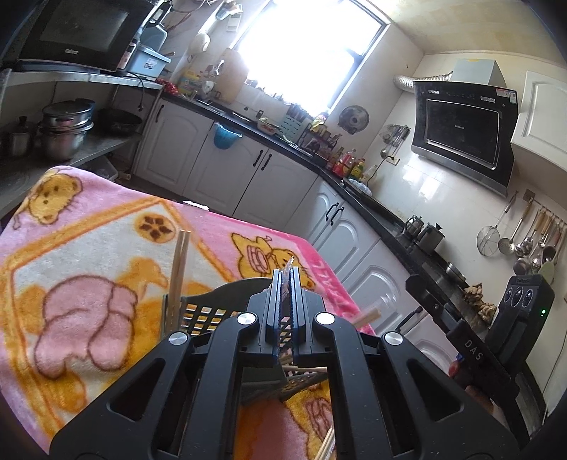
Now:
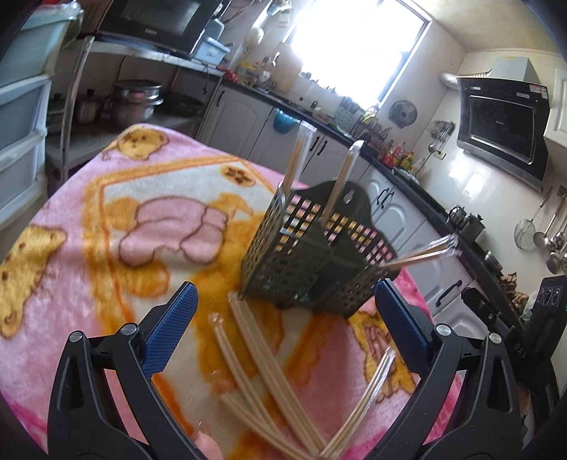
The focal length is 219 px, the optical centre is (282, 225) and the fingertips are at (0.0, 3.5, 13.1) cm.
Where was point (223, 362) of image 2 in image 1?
out of view
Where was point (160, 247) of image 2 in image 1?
[68, 355]
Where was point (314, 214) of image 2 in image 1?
[220, 317]
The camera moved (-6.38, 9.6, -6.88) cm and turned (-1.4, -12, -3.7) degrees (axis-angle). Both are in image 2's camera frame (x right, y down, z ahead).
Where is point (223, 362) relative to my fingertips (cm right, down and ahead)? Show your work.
Match in image 1: out of view, so can't triangulate
Depth ≈ 17.1 cm
Right of the camera ≈ -5.6 cm
Down from the camera ≈ 12.9 cm
From the fingertips = (right, down, depth) − fingertips = (-5.6, 12.9, 17.1) − (0.0, 3.5, 13.1) = (-5.6, 9.4, 4.0) cm
If I closed now, would that point be between the fingertips? no
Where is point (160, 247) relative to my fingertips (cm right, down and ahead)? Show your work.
Match in image 1: (68, 355)
Lens distortion: too large to triangulate
Depth ≈ 22.9 cm
Right of the camera ≈ -14.5 cm
Down from the camera ≈ 2.5 cm
From the fingertips = (right, down, depth) − fingertips = (-14.5, 2.5, 22.9) − (0.0, 3.5, 13.1) = (-14.5, -1.0, 9.8) cm
If I closed now, would that point be between the fingertips? no
